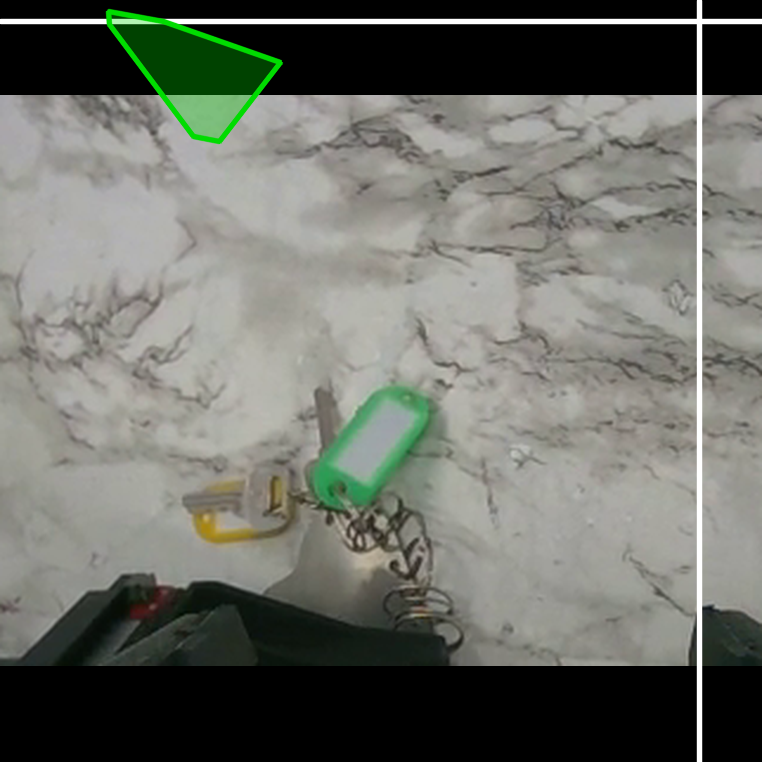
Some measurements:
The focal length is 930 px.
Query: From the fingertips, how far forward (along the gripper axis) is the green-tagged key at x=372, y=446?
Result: Roughly 13 centimeters.
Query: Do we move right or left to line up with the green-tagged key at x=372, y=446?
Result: Left.
